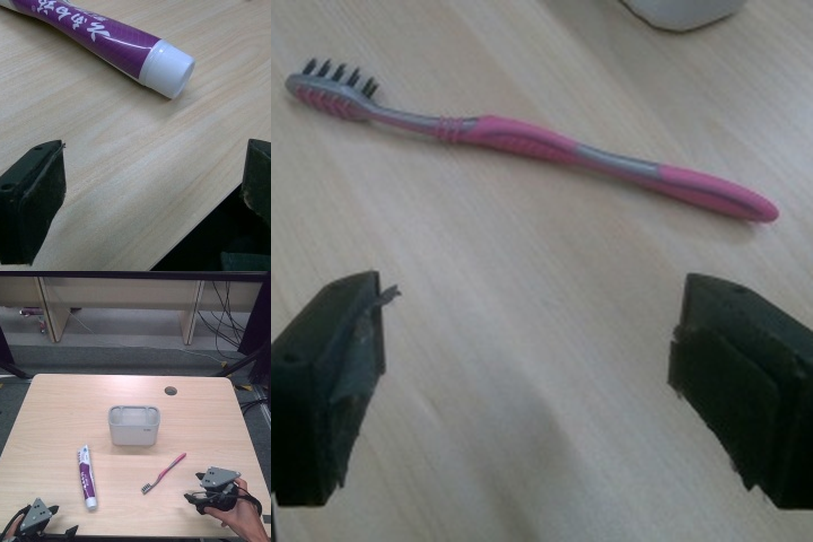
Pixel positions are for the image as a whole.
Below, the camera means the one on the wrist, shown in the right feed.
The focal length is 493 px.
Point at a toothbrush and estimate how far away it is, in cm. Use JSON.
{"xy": [513, 136], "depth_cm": 17.9}
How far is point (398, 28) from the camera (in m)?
0.207
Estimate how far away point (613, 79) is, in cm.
21.2
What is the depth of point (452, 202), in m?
0.174
